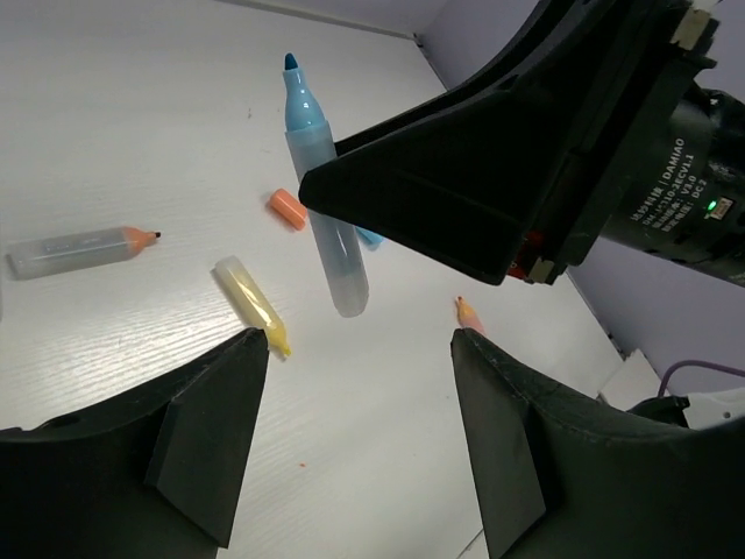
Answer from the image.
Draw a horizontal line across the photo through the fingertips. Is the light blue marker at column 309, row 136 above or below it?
The light blue marker at column 309, row 136 appears above the fingertips in the photo.
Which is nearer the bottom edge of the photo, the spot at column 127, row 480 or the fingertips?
The spot at column 127, row 480 is closer to the bottom edge than the fingertips.
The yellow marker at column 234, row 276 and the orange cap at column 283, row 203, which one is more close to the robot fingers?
The yellow marker sits closer.
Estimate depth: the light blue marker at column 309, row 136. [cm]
Close to 15.9 centimeters.
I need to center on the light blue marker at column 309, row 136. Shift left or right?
That's left.
